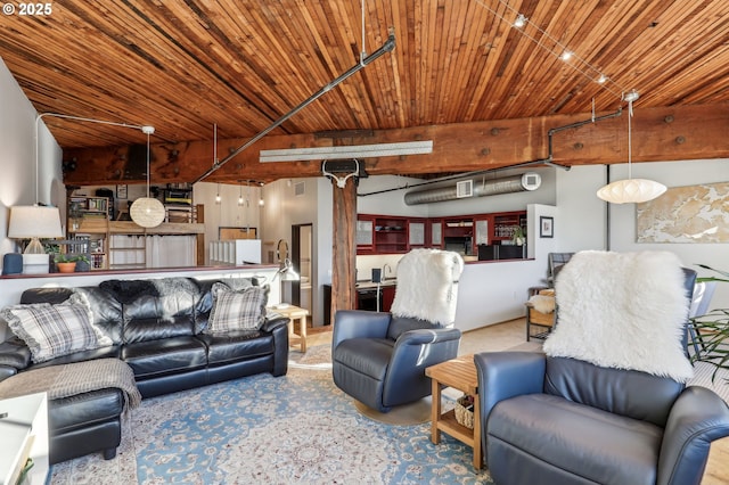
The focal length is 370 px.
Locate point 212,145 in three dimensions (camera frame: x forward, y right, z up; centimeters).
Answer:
(503, -206, 132)

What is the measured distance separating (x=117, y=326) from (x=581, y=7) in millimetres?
4263

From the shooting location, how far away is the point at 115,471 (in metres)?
2.16

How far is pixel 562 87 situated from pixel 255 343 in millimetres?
3706

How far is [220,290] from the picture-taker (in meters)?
3.85

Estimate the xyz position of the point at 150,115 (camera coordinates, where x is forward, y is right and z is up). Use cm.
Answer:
(412, -237, 141)

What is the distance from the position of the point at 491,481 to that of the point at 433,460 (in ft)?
1.13

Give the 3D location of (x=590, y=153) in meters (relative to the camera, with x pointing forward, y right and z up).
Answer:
(4.15, 2.52, 1.00)

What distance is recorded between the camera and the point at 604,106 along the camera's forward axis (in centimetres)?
389

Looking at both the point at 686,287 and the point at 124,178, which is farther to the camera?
the point at 124,178

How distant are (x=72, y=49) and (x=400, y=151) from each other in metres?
3.21

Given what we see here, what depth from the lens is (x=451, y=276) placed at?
126 inches

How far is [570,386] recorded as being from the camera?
85.0 inches

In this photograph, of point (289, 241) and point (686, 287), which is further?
point (289, 241)

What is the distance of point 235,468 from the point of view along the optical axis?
219cm

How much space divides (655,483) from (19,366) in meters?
3.63

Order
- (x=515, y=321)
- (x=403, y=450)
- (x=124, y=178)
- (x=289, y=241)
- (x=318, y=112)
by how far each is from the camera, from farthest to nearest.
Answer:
(x=289, y=241) > (x=515, y=321) > (x=124, y=178) > (x=318, y=112) > (x=403, y=450)

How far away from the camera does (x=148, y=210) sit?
473 cm

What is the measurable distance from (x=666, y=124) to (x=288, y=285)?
6600 millimetres

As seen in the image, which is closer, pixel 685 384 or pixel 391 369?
pixel 685 384

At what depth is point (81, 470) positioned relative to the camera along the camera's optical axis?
2174 millimetres

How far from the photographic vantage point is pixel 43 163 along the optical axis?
4.51m

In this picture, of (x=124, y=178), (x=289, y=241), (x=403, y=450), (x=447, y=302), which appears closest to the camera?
(x=403, y=450)
